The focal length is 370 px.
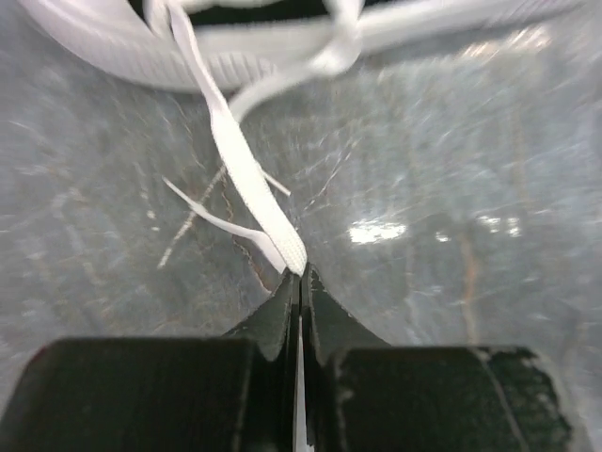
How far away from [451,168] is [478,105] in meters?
0.030

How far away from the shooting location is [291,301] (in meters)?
0.105

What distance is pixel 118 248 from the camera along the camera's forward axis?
180 millimetres

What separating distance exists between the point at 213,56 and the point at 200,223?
0.249 ft

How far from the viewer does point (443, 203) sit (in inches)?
6.89

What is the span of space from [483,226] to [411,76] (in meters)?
0.078

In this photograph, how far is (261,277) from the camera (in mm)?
182

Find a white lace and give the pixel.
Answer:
(246,169)

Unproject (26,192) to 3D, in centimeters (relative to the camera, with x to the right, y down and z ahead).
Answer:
(-13.5, -1.7, 17.6)

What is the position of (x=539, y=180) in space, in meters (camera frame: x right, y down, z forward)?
(0.110, -0.022, 0.173)

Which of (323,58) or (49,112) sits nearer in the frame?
(323,58)

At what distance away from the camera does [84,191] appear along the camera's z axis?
176 mm

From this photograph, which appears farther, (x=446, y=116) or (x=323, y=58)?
(x=446, y=116)

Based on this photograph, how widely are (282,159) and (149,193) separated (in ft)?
0.217

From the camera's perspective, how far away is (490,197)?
17.4 centimetres

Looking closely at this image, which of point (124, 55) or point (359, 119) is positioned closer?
point (124, 55)

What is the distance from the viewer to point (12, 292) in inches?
7.27

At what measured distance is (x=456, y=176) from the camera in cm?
17.3
